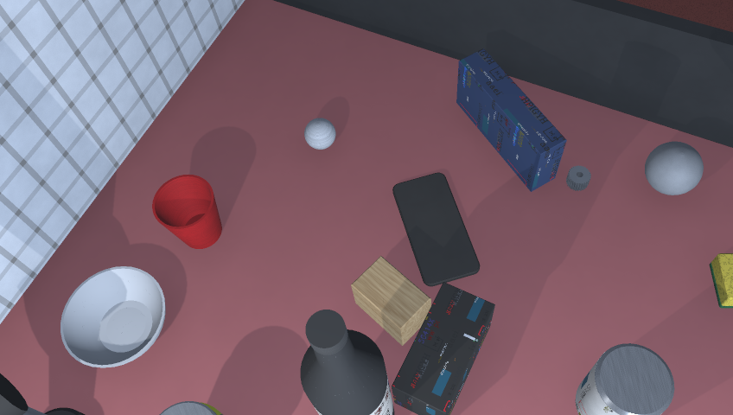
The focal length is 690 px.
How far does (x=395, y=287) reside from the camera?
0.776 metres

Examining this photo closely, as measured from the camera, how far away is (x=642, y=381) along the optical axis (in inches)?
25.90

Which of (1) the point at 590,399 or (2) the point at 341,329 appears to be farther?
(1) the point at 590,399

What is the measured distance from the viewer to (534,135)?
825 mm

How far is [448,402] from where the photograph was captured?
2.289 feet

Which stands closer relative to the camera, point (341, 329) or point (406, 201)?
point (341, 329)

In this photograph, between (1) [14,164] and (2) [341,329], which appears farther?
(1) [14,164]

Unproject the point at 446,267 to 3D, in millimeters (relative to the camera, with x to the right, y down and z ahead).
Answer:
(98, 74, 840)

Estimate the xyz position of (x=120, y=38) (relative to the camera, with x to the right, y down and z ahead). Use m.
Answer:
(-0.312, -0.214, 0.871)

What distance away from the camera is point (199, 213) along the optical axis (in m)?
0.908

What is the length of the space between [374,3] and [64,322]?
611 millimetres

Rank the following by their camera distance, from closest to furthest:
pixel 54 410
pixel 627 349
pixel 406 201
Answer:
pixel 627 349, pixel 54 410, pixel 406 201

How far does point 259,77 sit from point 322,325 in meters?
0.595

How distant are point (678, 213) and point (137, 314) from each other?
68.6 centimetres

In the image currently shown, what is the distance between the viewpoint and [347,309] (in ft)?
2.735

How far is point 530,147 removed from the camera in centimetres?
82.7

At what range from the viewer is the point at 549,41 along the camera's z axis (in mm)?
921

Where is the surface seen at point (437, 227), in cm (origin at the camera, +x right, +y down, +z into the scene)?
(9.0, 2.6, 86.7)

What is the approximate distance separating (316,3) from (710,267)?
2.233 feet

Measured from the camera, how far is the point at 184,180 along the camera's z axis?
2.801 ft

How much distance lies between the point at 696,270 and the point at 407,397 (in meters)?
0.388

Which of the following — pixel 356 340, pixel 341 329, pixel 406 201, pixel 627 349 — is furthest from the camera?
pixel 406 201

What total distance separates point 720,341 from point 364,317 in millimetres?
408
